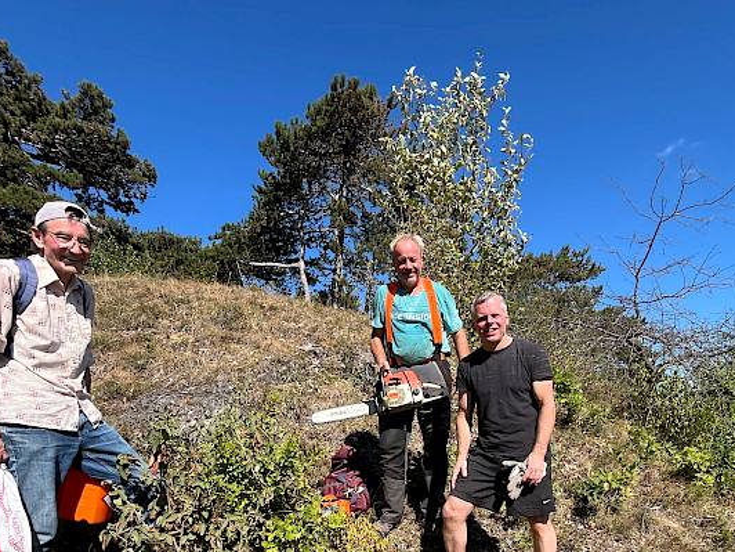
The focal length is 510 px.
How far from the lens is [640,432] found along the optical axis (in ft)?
16.1

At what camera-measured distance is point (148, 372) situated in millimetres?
6549

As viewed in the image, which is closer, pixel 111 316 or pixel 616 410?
pixel 616 410

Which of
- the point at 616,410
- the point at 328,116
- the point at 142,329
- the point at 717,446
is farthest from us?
the point at 328,116

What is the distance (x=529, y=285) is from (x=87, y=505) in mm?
6005

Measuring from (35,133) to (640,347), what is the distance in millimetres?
19227

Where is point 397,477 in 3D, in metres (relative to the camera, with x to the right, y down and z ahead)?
(0.21, 1.32, 3.33)

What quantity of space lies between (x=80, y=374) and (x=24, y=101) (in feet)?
63.0

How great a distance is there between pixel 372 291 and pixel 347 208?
36.0 feet

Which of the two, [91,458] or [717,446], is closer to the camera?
[91,458]

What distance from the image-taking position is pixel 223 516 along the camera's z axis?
9.49ft

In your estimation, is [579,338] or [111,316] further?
[111,316]

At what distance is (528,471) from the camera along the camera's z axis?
8.21 ft

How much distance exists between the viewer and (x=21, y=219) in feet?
60.4

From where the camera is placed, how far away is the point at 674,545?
347cm

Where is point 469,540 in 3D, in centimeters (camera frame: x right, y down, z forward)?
(73, 185, 350)

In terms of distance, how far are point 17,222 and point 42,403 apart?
1925 cm

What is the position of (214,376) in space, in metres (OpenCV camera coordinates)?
(-1.81, 1.22, 6.44)

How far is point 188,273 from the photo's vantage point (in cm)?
1914

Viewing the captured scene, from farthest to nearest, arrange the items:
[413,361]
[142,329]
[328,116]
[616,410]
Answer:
1. [328,116]
2. [142,329]
3. [616,410]
4. [413,361]

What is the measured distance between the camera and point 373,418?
16.8ft

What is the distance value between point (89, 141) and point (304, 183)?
708 centimetres

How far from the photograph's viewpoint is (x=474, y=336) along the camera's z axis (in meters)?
5.22
